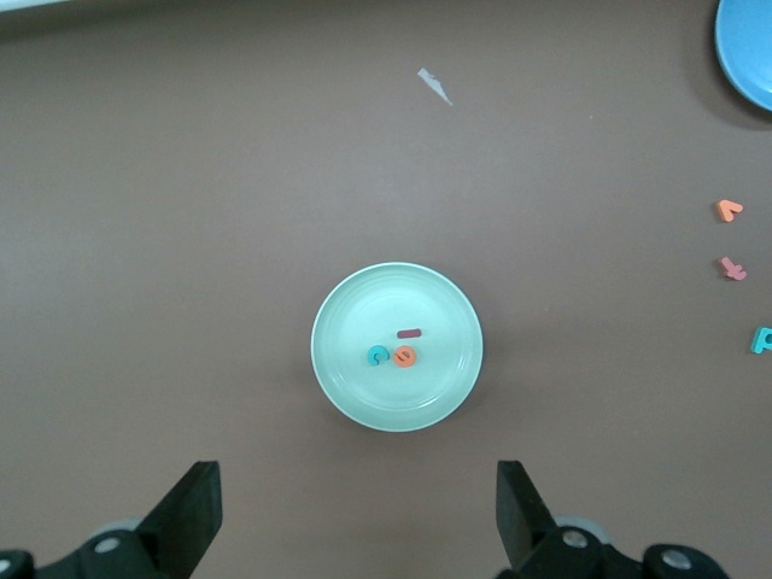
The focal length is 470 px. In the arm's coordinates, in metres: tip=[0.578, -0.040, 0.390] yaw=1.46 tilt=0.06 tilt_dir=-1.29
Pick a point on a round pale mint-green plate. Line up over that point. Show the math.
Round pale mint-green plate: pixel (381, 300)
Where the gripper would land: (400, 310)
Gap right in the image ≈ -0.022 m
Gap up in the image ≈ 0.012 m
Image right, in the arm's axes = (cos(yaw), sin(yaw)) = (cos(1.46), sin(1.46)) = (0.111, 0.994)
Image up, in the arm's axes = (-sin(yaw), cos(yaw)) = (-0.994, 0.111)
Move = gap right * image right + gap up * image up = -0.022 * (0.111, 0.994) + 0.012 * (-0.994, 0.111) = (-0.014, -0.021) m
Target = tip + move = (0.578, -0.040) + (-0.014, -0.021) = (0.564, -0.061) m
Distance to move = sqrt((-0.014)^2 + (-0.021)^2) = 0.025 m
Lined up before moving (within 0.02 m)? 0.025 >= 0.02, so no
